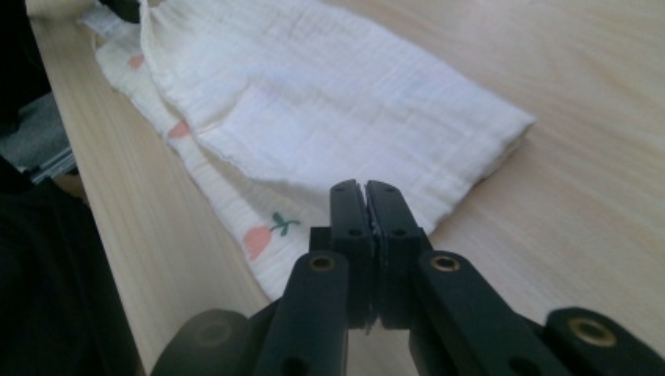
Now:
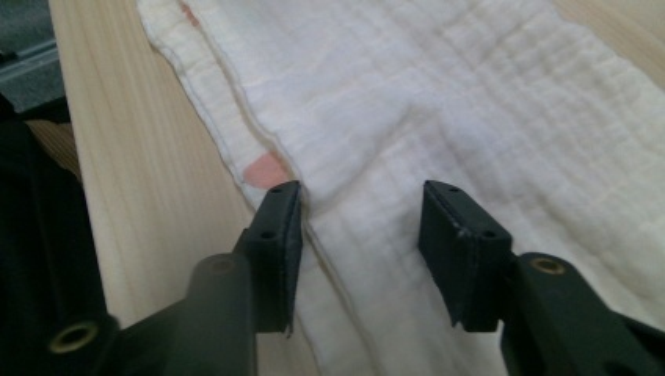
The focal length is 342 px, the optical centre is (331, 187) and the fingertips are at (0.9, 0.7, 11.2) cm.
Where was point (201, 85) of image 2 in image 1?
[141, 98]
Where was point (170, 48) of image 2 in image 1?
[122, 85]
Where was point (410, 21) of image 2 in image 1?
[251, 32]
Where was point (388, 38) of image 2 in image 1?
[241, 44]
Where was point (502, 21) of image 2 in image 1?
[293, 15]
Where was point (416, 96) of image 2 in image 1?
[255, 68]
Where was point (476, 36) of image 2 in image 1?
[283, 27]
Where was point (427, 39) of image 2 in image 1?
[261, 38]
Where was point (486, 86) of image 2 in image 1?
[292, 50]
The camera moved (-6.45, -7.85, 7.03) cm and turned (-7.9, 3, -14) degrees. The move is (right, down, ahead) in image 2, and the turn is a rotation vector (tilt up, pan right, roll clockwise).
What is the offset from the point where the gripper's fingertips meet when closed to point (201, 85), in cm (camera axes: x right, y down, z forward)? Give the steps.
Match in image 1: (141, 98)
Lens distortion: small
Corrected for the turn = (141, 98) rotated by (7.9, -3, 14) degrees = (141, -8)
Disparity in y = -8 - 85 = -93 px
Pixels from centre = -8 - 187 = -195 px
Depth = (focal length × move down - pixels from centre × move ahead) / disparity = (342 × (-7.85) - (-195) × 7.03) / (-93) = (-2684.7 - (-1370.85)) / (-93) = -1313.85 / (-93) = 14.1 cm
Right of the camera = (x - centre x) × depth / focal length = (201 - 331) × 14.1 / 342 = -5.4 cm
Down from the camera = (y - centre y) × depth / focal length = (85 - 187) × 14.1 / 342 = -4.2 cm
From the fingertips = (right, down, depth) - fingertips = (-5.4, -4.2, 14.1) - (0.9, 0.7, 11.2) = (-6.3, -4.9, 2.9) cm
Between the fingers? no
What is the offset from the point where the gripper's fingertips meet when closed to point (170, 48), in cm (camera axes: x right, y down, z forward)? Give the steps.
Match in image 1: (122, 85)
Lens distortion: small
Corrected for the turn = (122, 85) rotated by (7.9, -3, 14) degrees = (122, -29)
Disparity in y = -29 - 48 = -77 px
Pixels from centre = -29 - 187 = -216 px
Depth = (focal length × move down - pixels from centre × move ahead) / disparity = (342 × (-7.85) - (-216) × 7.03) / (-77) = (-2684.7 - (-1518.48)) / (-77) = -1166.22 / (-77) = 15.1 cm
Right of the camera = (x - centre x) × depth / focal length = (170 - 331) × 15.1 / 342 = -7.1 cm
Down from the camera = (y - centre y) × depth / focal length = (48 - 187) × 15.1 / 342 = -6.1 cm
From the fingertips = (right, down, depth) - fingertips = (-7.1, -6.1, 15.1) - (0.9, 0.7, 11.2) = (-8.0, -6.8, 3.9) cm
Between the fingers? no
